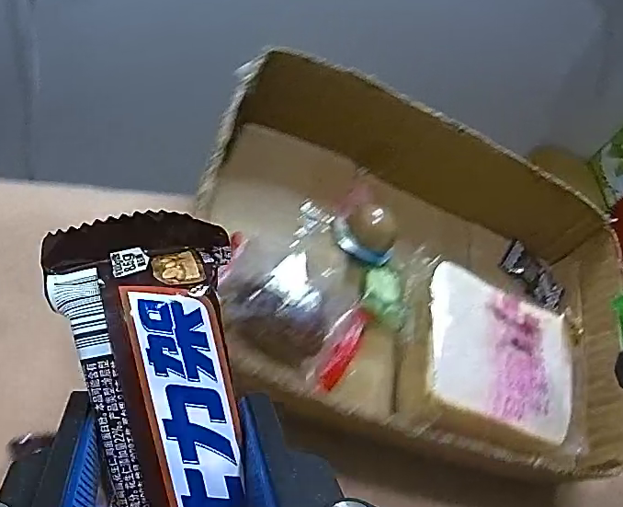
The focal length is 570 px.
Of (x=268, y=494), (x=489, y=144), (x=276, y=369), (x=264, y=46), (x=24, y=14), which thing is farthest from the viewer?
(x=264, y=46)

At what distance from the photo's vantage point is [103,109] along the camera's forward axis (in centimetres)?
75.1

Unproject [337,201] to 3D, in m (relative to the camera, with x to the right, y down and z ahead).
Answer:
(0.015, -0.030, 0.322)

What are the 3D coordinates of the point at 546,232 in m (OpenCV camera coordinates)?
(0.161, -0.014, 0.361)

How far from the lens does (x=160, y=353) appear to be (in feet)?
0.34

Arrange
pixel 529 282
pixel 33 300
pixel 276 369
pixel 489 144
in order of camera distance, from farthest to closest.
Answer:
pixel 529 282 → pixel 489 144 → pixel 276 369 → pixel 33 300

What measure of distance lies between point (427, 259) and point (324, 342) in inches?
4.10

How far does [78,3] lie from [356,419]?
1.934 ft

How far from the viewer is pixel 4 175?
848 mm

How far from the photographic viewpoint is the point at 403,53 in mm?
728

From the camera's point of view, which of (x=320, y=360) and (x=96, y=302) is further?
(x=320, y=360)

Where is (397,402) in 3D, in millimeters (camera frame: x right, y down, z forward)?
(45, 73, 275)

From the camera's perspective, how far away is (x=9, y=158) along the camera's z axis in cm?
81.4

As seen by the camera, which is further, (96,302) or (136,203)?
(136,203)

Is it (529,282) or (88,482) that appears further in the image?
(529,282)

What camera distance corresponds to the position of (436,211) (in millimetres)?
357

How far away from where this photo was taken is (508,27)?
0.69 m

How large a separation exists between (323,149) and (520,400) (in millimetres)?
180

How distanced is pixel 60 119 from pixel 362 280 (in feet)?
2.08

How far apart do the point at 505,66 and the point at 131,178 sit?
0.63m

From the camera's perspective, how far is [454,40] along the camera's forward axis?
71.1 centimetres

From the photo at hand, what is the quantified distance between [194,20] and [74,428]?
0.64m

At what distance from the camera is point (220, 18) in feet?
2.11
